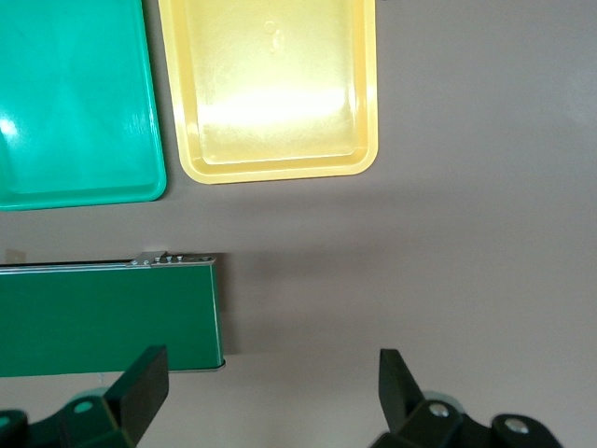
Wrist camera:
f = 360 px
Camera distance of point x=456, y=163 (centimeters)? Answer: 51.5 centimeters
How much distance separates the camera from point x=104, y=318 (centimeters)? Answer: 48.1 centimeters
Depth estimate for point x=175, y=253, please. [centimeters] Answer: 53.6 centimeters
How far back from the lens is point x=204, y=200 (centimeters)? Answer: 52.0 centimeters
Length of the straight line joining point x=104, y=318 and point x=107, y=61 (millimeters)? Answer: 344 millimeters
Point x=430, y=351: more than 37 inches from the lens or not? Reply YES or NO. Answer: NO
